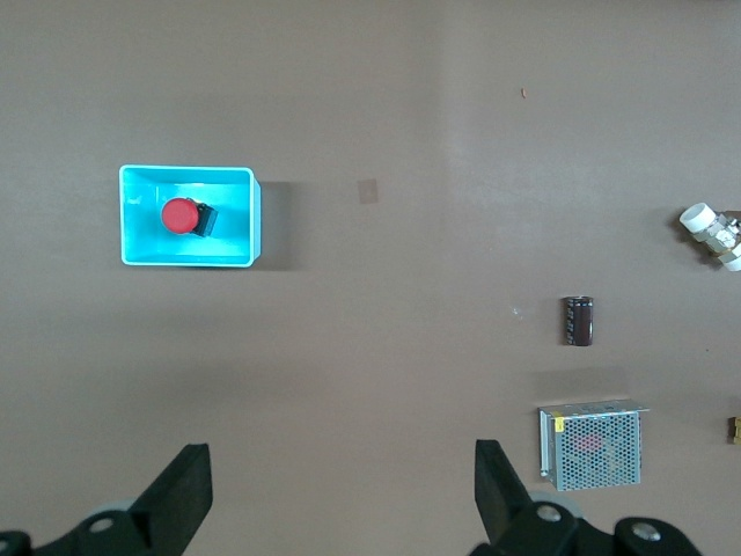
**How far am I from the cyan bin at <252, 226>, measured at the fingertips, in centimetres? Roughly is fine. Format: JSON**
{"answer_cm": 37}

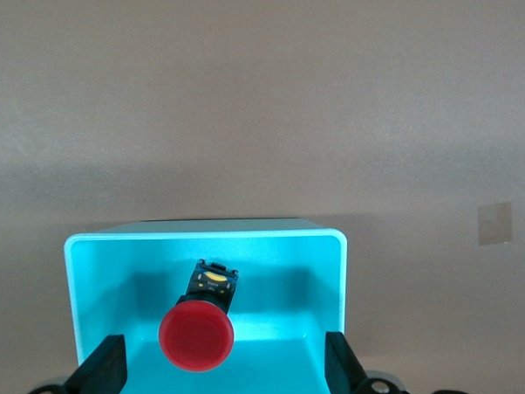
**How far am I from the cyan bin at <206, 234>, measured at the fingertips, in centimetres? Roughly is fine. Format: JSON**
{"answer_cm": 5}

